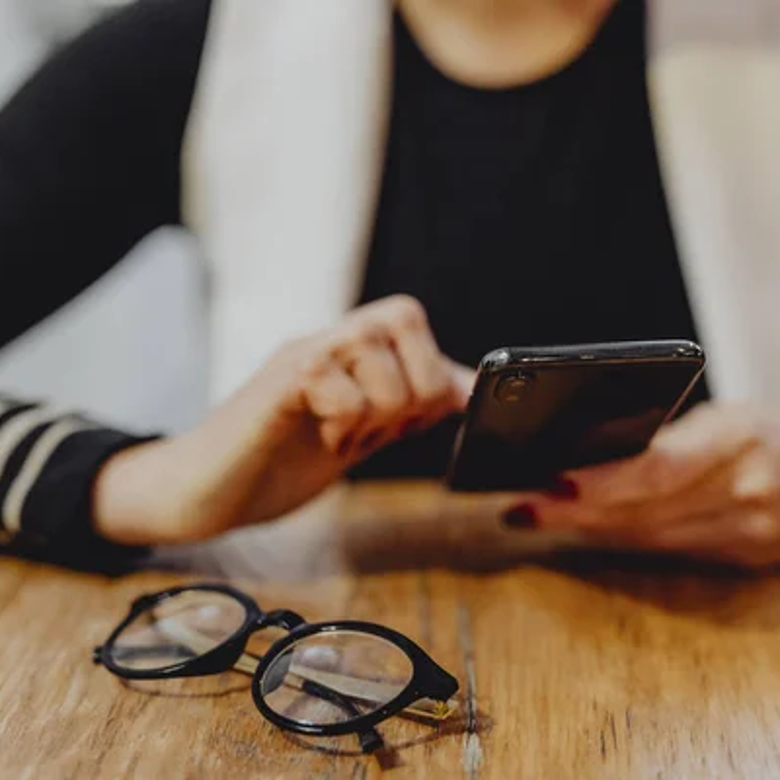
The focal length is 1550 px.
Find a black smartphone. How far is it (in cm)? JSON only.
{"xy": [566, 410], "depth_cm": 54.8}
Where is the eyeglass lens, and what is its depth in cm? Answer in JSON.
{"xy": [336, 677], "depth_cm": 51.1}
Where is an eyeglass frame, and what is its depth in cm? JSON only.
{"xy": [297, 630], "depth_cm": 52.5}
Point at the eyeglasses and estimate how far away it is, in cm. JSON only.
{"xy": [289, 669], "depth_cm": 51.3}
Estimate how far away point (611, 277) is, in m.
0.796
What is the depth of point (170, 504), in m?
0.604
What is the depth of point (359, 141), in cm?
76.4
